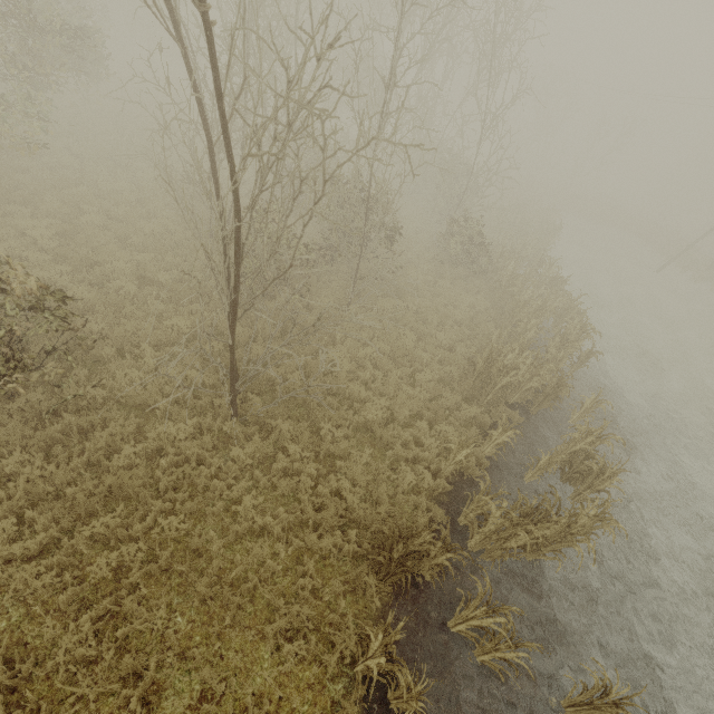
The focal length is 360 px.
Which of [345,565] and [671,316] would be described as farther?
[671,316]

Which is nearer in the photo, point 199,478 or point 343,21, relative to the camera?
point 199,478

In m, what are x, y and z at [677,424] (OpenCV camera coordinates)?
(11.65, 2.45, 12.97)

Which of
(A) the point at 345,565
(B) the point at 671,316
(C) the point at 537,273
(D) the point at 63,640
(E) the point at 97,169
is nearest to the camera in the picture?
(D) the point at 63,640

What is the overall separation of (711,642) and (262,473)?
9.81 m

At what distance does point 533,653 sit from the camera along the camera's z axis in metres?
6.25

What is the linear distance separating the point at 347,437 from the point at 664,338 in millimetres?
19861

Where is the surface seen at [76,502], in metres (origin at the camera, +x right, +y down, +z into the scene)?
(-4.75, 2.47, 6.05)

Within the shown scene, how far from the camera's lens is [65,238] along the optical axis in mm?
11070

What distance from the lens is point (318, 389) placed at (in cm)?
877

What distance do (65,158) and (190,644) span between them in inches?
724

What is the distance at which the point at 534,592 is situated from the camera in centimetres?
702

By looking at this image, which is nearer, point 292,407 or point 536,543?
point 536,543

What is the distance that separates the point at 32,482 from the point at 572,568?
10438 mm

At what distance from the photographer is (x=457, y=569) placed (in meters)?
6.92

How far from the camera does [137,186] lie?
49.0 ft

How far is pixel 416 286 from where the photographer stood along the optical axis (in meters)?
15.1

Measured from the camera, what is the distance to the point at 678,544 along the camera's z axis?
29.3ft

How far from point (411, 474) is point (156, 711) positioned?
16.9ft

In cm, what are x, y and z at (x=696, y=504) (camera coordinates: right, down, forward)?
(966, 420, 1015)

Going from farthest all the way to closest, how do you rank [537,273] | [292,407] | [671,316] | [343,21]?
[343,21]
[671,316]
[537,273]
[292,407]
